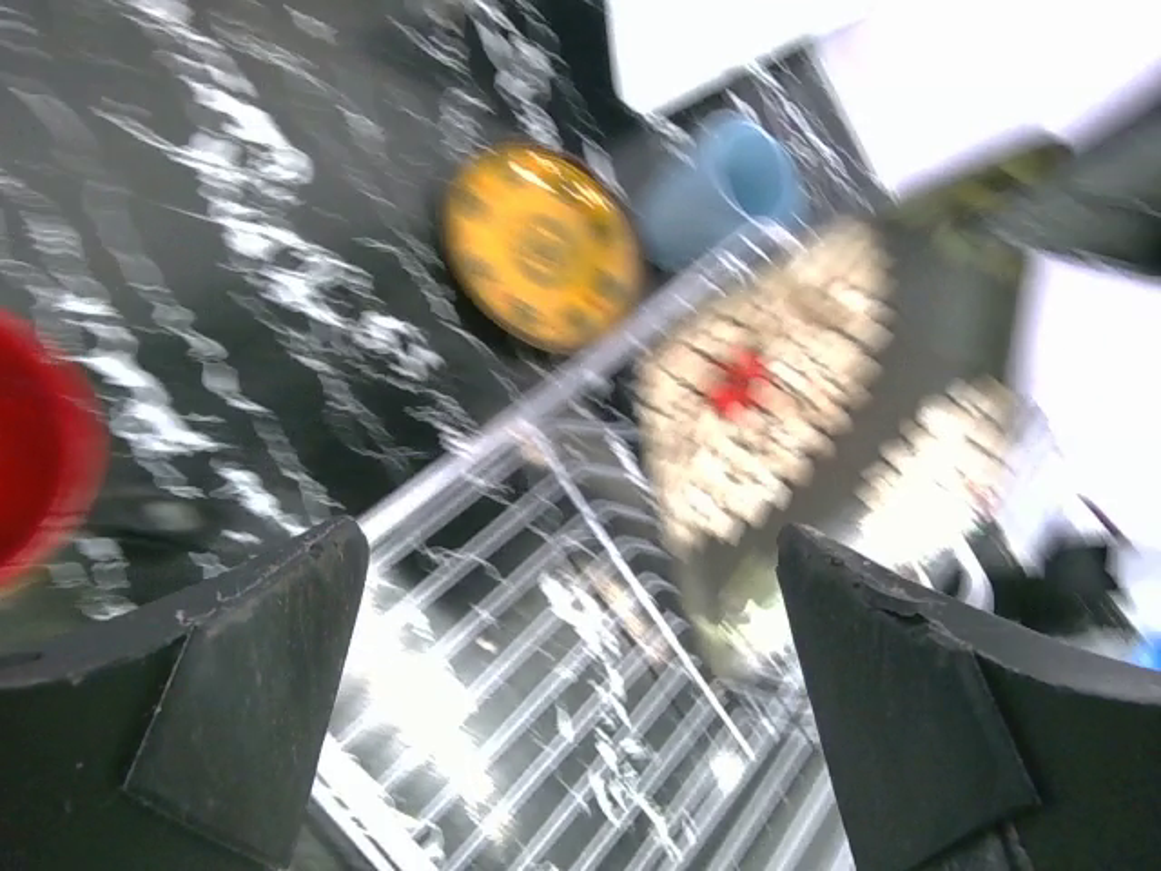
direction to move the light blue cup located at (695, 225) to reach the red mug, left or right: left
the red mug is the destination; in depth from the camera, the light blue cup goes closer
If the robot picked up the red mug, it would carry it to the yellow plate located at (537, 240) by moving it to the right in the frame.
